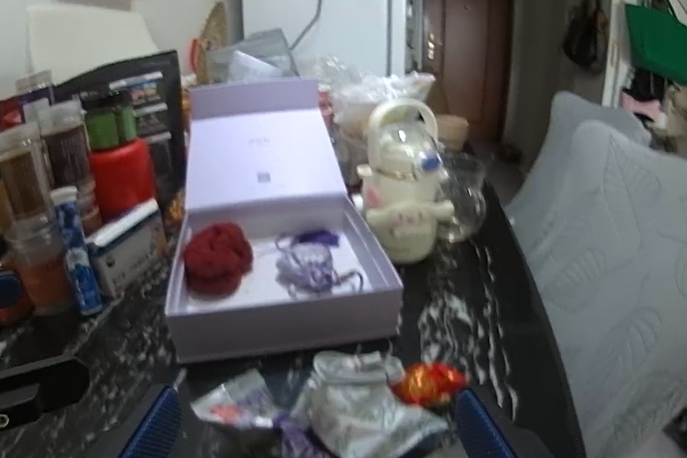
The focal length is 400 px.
Input: How wide is the cream plush kettle near (404, 210), so I know how far to open the claw? Measure in metres. A rough figure will do. Format: JSON
Output: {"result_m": 0.10}
Input: Out of the cream plush kettle near (404, 210) and the small red wrapper near (429, 385), which one is the farther away? Format: JSON
Output: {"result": "cream plush kettle"}
